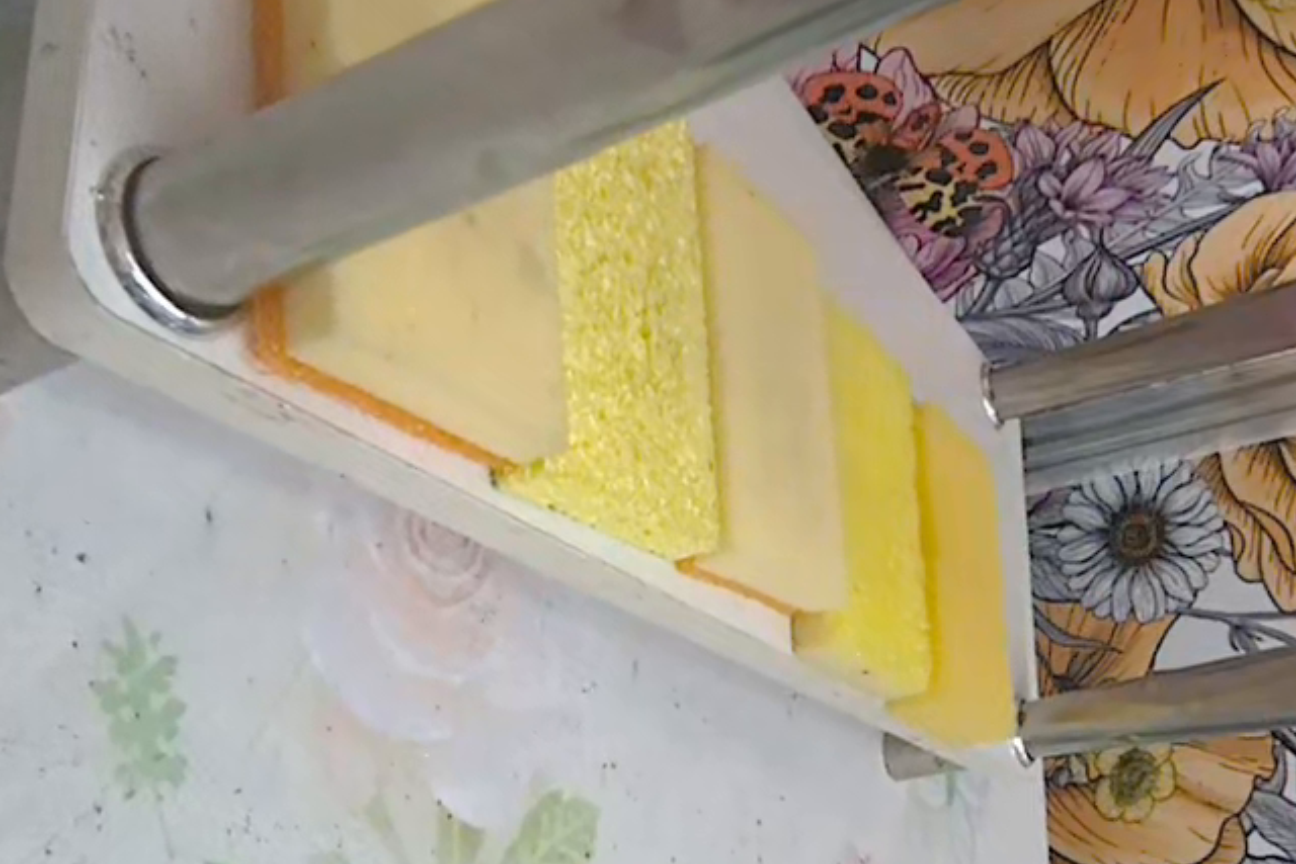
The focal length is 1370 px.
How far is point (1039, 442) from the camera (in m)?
1.043
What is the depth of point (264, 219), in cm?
21.7
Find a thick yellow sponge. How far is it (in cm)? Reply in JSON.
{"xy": [867, 642], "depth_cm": 44.0}
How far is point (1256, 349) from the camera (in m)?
0.630
